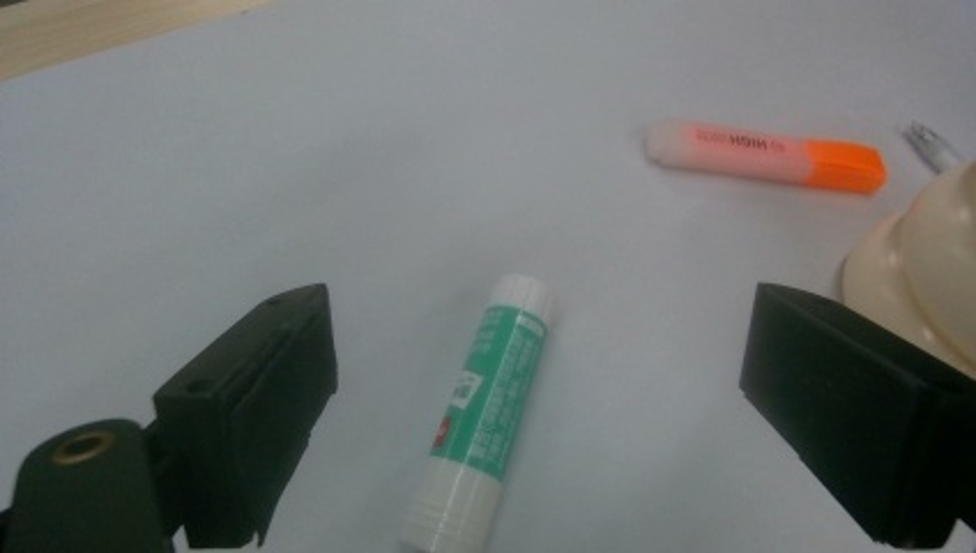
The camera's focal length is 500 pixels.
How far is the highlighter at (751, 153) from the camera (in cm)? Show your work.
Physical size: about 12.1 cm
Edges: (647, 139), (884, 172)
Apparent size = sqrt((884 - 647)^2 + (172 - 139)^2) = 239 px
Distance = focal length * physical size / apparent size = 500 * 12.1 / 239 = 25.3 cm
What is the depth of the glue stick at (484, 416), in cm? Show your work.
Physical size: about 2.3 cm
Edges: (450, 406), (516, 426)
Apparent size = sqrt((516 - 450)^2 + (426 - 406)^2) = 69 px
Distance = focal length * physical size / apparent size = 500 * 2.3 / 69 = 16.7 cm
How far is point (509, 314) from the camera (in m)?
0.180
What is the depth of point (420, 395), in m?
0.186
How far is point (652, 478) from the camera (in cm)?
17.9
